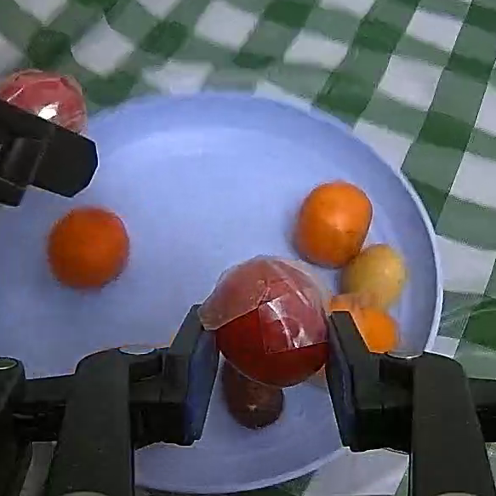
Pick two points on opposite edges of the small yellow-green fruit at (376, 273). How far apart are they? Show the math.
Real size ≈ 2.5 cm
Opposite edges: (351, 261), (403, 287)
Apparent size = √((403 − 351)² + (287 − 261)²) = 58 px
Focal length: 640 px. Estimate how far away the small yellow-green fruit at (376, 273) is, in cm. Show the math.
Depth = focal length × real size / apparent size = 640 × 2.5 / 58 = 27.6 cm
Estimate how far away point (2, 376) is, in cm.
8.7
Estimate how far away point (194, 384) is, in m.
0.10
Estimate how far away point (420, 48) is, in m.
0.40
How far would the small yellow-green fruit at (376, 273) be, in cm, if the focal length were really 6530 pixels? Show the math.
Depth = focal length × real size / apparent size = 6530 × 2.5 / 58 = 281.5 cm
